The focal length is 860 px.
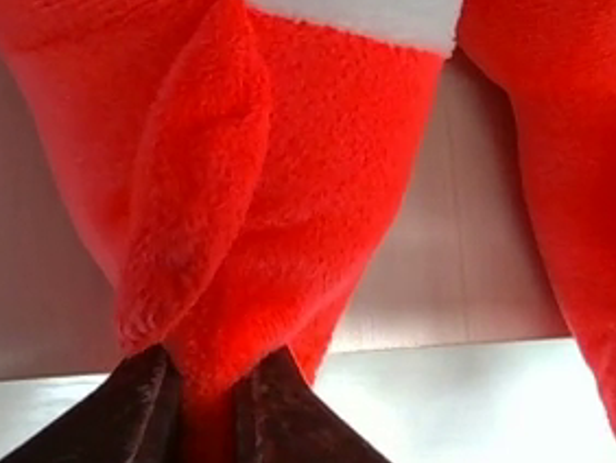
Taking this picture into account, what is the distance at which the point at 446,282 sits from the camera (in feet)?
0.719

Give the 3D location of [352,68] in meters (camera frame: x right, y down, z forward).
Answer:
(0.006, -0.023, 0.122)

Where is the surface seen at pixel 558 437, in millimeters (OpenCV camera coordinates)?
(94, 78, 328)

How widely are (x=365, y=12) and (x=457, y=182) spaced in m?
0.111

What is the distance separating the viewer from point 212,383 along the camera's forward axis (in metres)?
0.114

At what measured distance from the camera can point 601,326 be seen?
0.212 m

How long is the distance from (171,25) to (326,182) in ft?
0.101

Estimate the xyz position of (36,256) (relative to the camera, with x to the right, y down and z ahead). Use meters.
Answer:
(-0.052, 0.005, 0.160)

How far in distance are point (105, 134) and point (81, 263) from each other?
0.051 metres

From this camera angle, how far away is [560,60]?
0.611ft

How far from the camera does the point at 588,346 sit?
0.722 ft

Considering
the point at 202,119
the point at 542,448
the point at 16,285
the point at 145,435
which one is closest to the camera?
the point at 145,435

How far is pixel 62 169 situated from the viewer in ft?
0.420

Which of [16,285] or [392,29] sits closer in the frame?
[392,29]

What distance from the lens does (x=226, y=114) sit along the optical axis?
11.3cm

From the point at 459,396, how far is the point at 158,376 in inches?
8.19

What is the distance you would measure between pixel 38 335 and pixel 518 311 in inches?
5.11

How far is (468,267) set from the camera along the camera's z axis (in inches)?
8.82

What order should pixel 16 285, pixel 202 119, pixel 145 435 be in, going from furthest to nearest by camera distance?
pixel 16 285 > pixel 202 119 > pixel 145 435

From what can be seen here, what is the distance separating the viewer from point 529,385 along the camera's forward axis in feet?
1.060

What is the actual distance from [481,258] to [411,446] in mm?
90

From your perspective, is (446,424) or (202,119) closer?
(202,119)

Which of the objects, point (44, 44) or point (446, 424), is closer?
point (44, 44)
